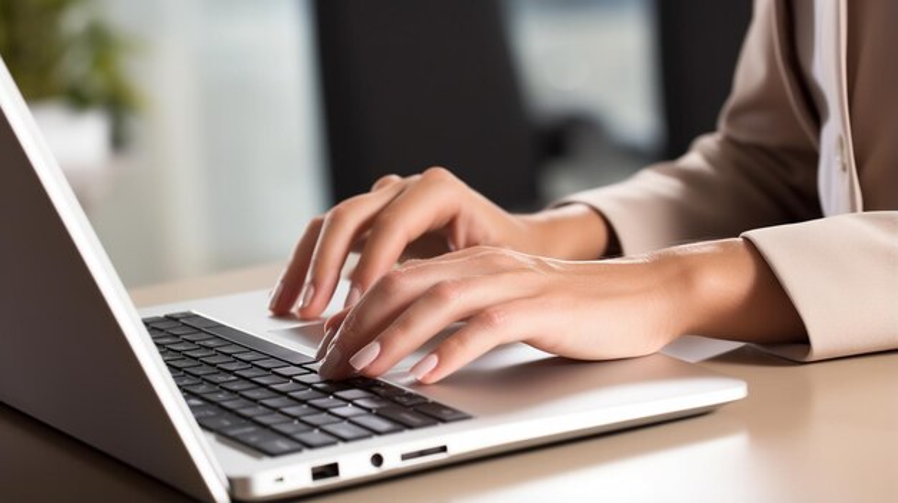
How far does the camera sit from the laptop keyboard at (x=279, y=390)?
A. 1.7 ft
B. 6.8 ft
C. 4.3 ft
D. 2.7 ft
C
